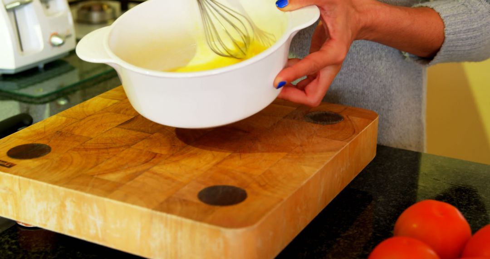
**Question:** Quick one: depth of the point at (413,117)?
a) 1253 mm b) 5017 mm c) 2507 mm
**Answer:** a) 1253 mm

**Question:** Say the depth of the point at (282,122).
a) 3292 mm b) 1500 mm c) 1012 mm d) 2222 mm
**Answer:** c) 1012 mm

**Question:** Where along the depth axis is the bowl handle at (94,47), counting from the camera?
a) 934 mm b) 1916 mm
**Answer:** a) 934 mm

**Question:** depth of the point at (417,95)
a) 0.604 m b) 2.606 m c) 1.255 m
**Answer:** c) 1.255 m

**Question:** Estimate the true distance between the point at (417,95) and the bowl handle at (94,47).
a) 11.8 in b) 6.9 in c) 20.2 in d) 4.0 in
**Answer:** c) 20.2 in

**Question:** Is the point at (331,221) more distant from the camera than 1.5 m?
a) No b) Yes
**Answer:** a) No

